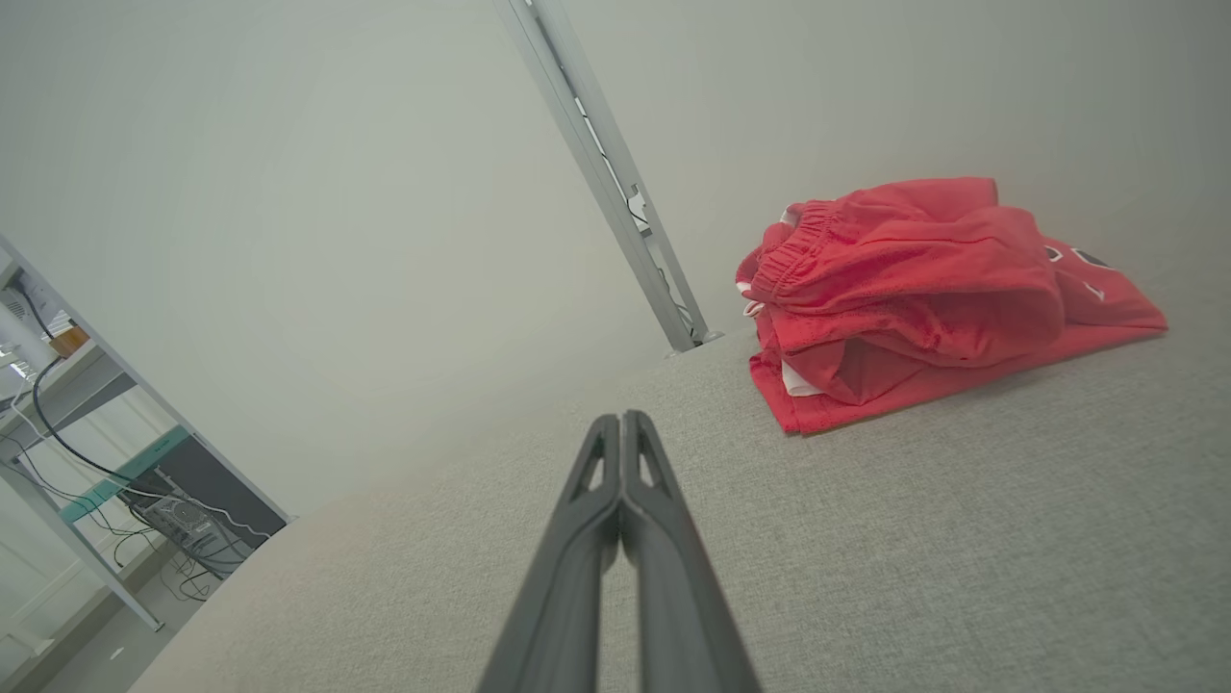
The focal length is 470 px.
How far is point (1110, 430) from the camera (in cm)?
19.8
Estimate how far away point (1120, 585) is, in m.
0.154
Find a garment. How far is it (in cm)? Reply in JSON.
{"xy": [916, 290], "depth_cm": 22.3}
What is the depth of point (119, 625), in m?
1.652
